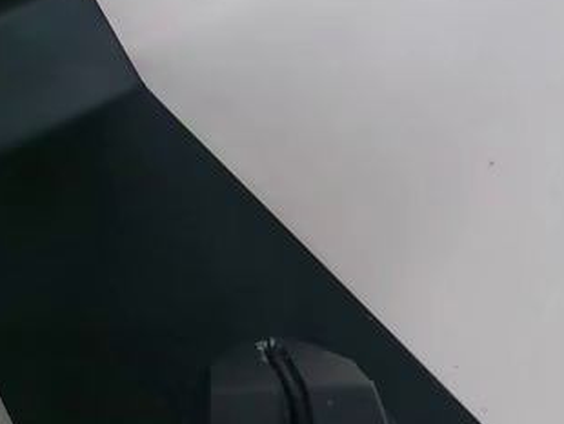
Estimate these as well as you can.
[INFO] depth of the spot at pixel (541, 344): 4.6 inches
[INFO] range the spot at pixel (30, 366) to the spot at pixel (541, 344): 3.1 inches
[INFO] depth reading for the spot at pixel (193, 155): 5.3 inches
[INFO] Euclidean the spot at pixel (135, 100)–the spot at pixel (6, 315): 2.1 inches
